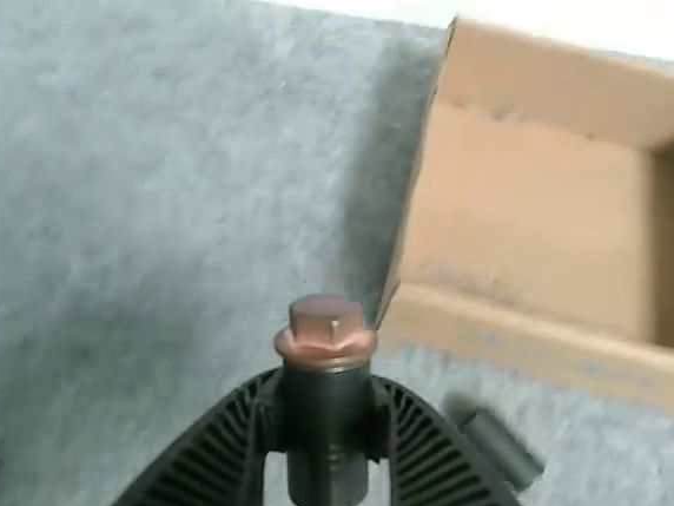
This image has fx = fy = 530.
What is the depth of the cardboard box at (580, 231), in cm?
27.3
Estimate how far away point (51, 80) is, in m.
0.30
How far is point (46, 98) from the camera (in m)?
0.29
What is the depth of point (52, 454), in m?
0.22
